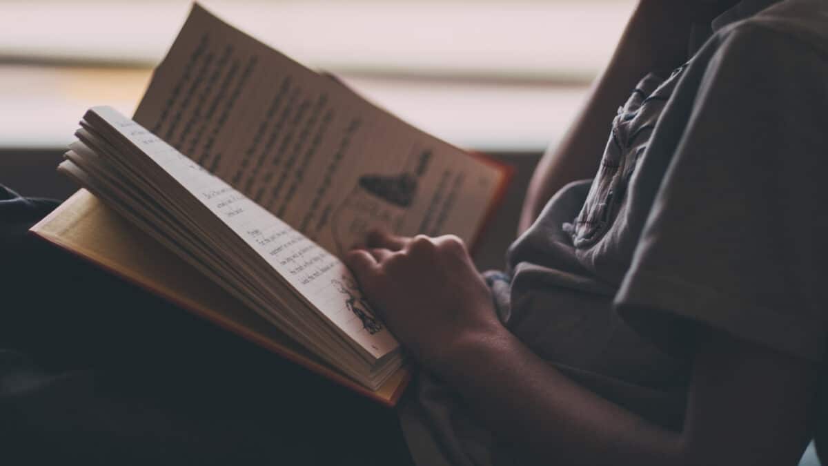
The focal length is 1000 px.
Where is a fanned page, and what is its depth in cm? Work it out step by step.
Position in the image: (263, 236)
Edge pixels: (96, 107), (397, 346)
Apparent size = √((397 − 96)² + (346 − 107)²) = 384 px
True size ≈ 18.0 cm
Depth = focal length × true size ÷ apparent size = 1000 × 18.0 ÷ 384 = 46.9 cm
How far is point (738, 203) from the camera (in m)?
0.38
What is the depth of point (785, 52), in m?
0.38
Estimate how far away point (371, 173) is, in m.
0.60
